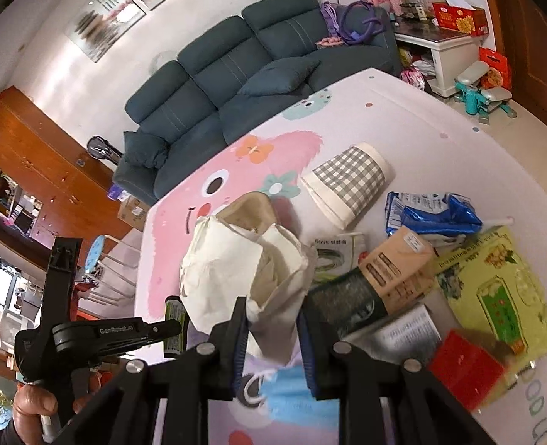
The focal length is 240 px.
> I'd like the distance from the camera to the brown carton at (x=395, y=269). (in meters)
About 0.156 m.
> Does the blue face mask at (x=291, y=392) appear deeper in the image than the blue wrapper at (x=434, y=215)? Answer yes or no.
no
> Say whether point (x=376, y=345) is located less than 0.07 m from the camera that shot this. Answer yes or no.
no
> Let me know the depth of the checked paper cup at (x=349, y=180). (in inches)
It's 9.0 in away.
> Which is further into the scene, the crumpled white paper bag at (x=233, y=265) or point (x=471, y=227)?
Point (x=471, y=227) is farther.
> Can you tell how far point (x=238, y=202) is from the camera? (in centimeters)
Point (x=238, y=202) sits about 30.3 cm away.
